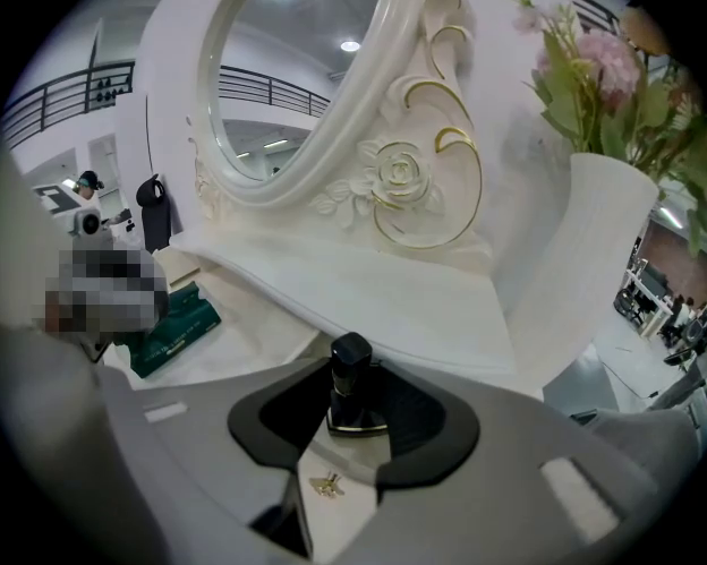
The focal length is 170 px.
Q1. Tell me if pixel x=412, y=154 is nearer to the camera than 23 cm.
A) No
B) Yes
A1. B

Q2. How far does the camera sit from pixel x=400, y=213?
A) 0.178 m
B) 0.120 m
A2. A

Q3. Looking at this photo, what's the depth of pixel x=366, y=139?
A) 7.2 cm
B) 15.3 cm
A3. B

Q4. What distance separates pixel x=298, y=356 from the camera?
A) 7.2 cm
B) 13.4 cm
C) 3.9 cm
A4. B

